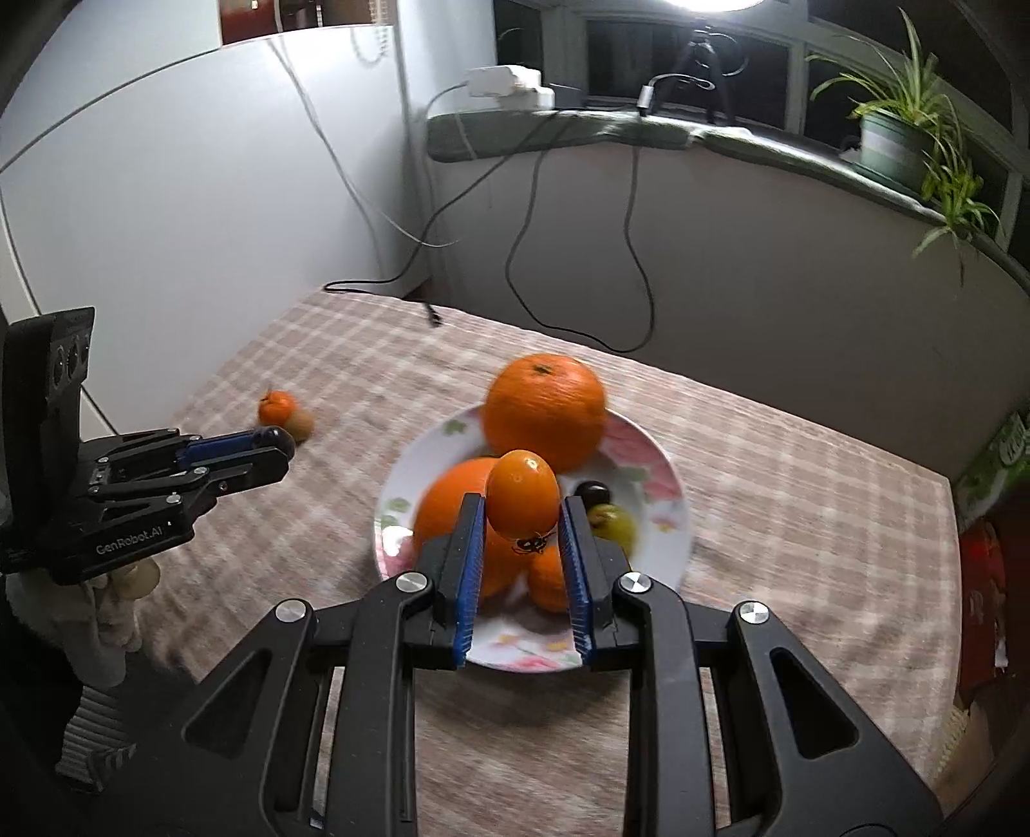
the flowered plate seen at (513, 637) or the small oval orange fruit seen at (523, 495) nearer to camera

the small oval orange fruit

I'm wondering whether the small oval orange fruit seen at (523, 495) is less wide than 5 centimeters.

yes

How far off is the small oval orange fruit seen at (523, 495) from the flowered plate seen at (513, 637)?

10.4 centimeters

